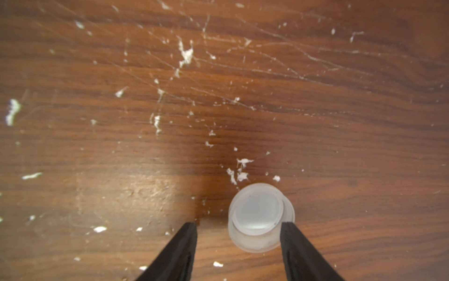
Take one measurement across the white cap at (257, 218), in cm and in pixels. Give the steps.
True span ≈ 4.9 cm
Opposite edges: (239, 248), (277, 189)
Span in pixels = √((277 − 239)² + (248 − 189)²) = 70 px
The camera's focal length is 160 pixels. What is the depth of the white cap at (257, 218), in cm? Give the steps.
Distance = focal length × true span ÷ span in pixels = 160 × 4.9 ÷ 70 = 11.2 cm
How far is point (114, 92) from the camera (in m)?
0.083
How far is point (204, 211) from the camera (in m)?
0.105
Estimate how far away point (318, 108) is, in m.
0.102
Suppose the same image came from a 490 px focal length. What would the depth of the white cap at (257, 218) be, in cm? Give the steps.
Distance = focal length × true span ÷ span in pixels = 490 × 4.9 ÷ 70 = 34.3 cm
